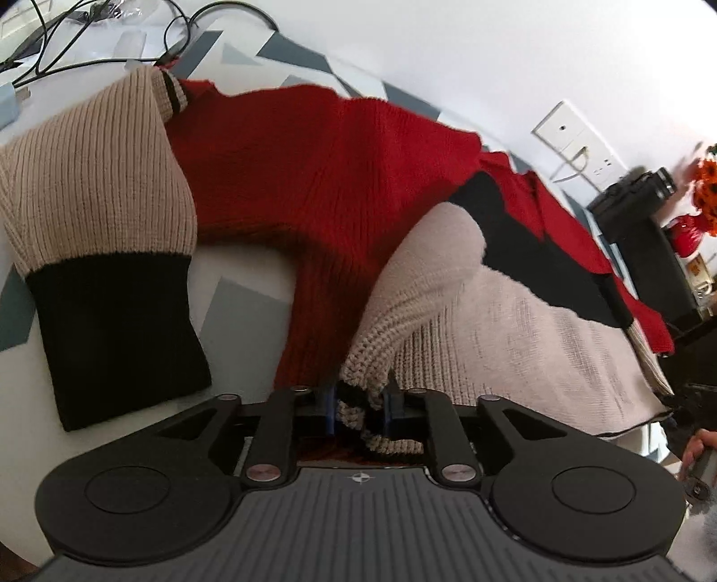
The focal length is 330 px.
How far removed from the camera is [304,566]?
0.117ft

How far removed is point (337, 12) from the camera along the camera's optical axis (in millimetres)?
345

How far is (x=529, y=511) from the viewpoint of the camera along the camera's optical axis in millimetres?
44

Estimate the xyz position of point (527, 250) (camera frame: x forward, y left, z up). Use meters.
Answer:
(0.335, -0.185, 0.046)

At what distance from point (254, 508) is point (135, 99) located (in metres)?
0.214

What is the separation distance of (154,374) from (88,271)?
6.4 centimetres

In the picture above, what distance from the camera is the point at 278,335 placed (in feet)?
0.609

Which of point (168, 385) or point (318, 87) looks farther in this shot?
point (318, 87)

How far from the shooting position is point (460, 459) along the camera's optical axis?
0.063m

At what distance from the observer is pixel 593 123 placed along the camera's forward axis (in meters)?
0.469

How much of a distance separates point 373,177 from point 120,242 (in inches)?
7.22

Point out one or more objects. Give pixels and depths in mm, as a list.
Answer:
- black cuff (107,278): 132 mm

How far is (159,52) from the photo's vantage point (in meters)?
0.268

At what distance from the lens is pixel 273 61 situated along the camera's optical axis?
0.338m

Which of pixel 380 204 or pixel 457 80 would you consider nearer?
pixel 380 204

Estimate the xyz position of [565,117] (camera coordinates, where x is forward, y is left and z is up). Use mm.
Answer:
(468, -380, 323)

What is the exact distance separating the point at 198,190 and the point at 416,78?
1.352ft

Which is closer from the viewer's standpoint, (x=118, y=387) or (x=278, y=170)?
(x=118, y=387)
